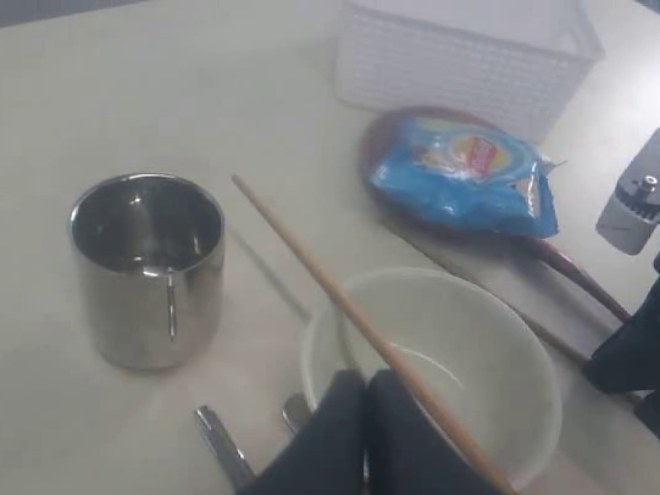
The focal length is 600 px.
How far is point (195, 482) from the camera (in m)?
0.30
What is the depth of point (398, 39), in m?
0.50
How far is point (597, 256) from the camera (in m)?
0.49
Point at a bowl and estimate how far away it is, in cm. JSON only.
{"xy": [480, 359], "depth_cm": 36.6}
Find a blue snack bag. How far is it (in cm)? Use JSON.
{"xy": [461, 176], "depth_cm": 42.6}
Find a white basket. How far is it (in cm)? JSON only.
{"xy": [508, 61], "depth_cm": 50.3}
